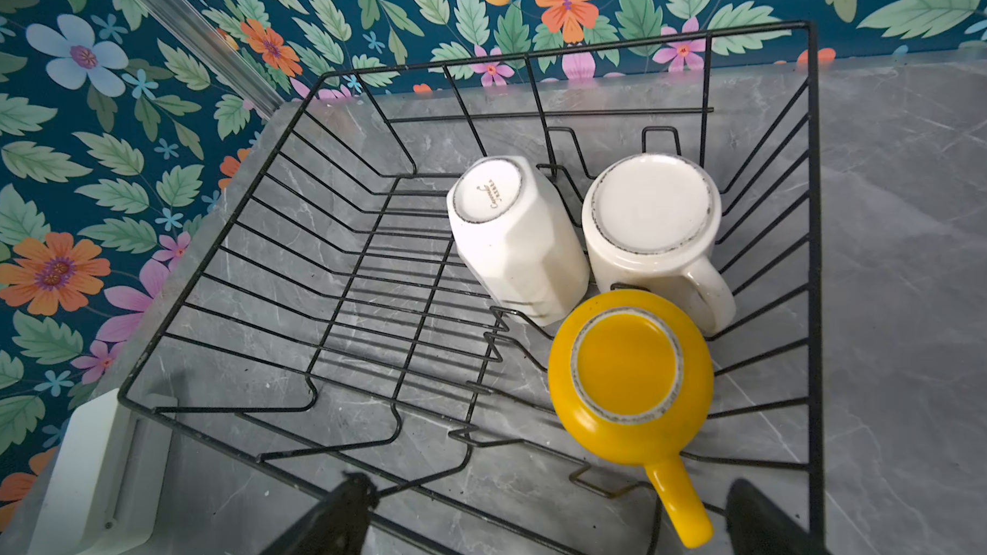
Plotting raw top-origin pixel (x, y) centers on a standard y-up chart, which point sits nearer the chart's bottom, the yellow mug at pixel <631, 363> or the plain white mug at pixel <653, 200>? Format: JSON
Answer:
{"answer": "the plain white mug"}
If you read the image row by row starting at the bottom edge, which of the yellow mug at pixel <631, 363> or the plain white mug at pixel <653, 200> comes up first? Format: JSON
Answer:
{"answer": "the yellow mug"}
